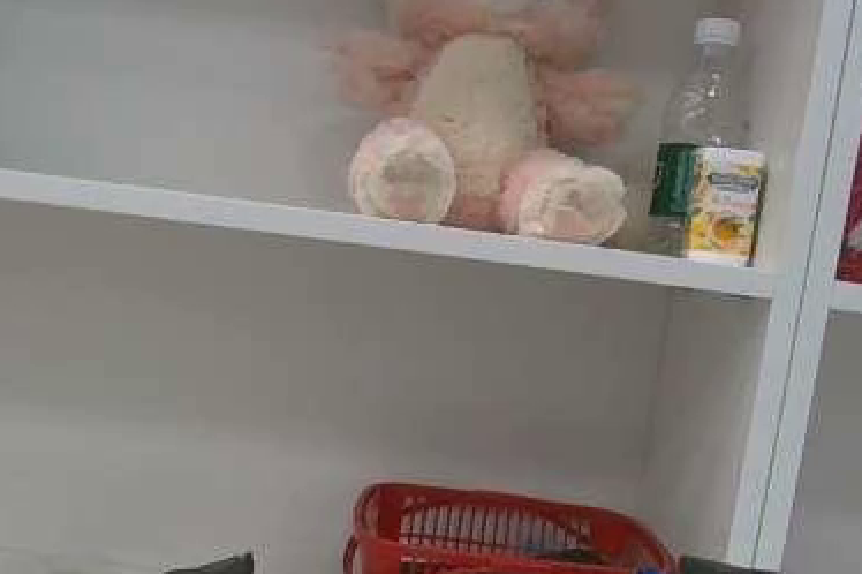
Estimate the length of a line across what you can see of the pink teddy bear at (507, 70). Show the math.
Actual size ~ 21.8 cm
Endpoints: (339, 57), (624, 80)
Size in the image = sqrt((624 - 339)**2 + (80 - 57)**2) = 286 px
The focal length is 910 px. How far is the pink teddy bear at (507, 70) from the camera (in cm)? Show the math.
Distance = focal length * actual size / size in the image = 910 * 21.8 / 286 = 69.4 cm
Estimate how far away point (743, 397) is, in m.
0.611
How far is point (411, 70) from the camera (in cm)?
69.3
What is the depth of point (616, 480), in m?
0.838
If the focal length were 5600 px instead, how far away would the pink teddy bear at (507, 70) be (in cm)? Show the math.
Distance = focal length * actual size / size in the image = 5600 * 21.8 / 286 = 426.9 cm
